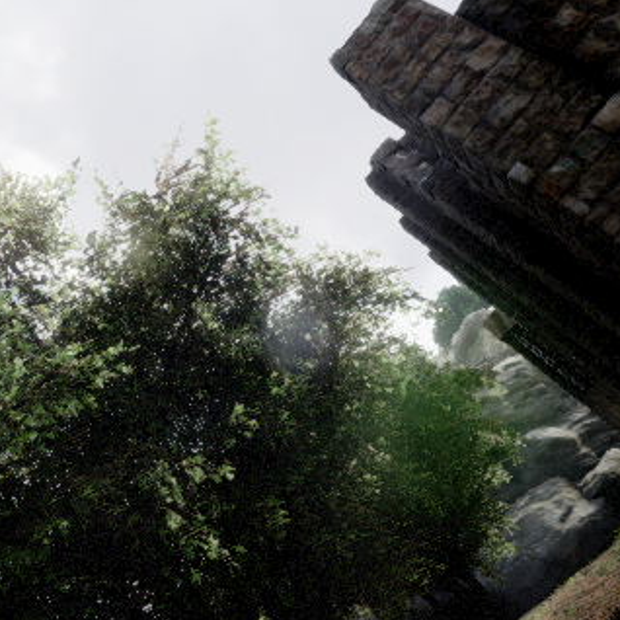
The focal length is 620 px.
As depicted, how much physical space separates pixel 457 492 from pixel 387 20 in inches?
634

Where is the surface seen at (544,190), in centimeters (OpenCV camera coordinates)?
(257, -139, 758)

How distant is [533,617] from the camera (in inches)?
1061

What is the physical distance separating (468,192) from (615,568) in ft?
60.5

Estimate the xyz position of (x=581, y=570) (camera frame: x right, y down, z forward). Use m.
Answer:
(10.87, 10.67, 28.90)

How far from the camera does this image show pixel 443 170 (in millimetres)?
13389

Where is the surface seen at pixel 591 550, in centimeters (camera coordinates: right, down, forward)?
(1173, 1027, 3012)

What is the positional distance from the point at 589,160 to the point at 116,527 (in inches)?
258

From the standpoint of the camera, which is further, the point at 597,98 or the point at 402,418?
the point at 402,418

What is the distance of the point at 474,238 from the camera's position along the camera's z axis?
17574mm

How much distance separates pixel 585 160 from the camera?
7.49 metres

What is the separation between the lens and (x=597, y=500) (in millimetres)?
31522

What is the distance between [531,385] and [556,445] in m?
4.78

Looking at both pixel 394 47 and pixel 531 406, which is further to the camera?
pixel 531 406

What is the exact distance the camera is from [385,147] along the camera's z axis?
691 inches

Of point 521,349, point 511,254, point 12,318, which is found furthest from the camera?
point 511,254

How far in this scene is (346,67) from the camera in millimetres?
8903

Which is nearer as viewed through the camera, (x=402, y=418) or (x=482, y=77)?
(x=482, y=77)

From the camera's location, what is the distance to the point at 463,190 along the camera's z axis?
13.1 meters

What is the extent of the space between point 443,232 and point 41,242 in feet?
37.6

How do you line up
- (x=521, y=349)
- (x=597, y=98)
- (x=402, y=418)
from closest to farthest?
(x=521, y=349) < (x=597, y=98) < (x=402, y=418)

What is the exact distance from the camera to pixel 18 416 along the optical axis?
208 inches

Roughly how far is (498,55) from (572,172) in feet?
5.86
